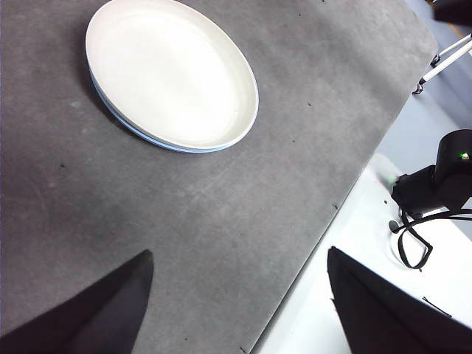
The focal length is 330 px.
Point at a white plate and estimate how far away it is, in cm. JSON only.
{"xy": [171, 72], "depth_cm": 40.8}
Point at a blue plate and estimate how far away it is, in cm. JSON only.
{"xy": [122, 122], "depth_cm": 34.5}
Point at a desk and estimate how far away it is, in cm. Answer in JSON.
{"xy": [222, 214], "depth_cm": 37.3}
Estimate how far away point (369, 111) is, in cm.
57.3
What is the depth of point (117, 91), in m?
0.361
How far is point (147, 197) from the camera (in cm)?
34.0
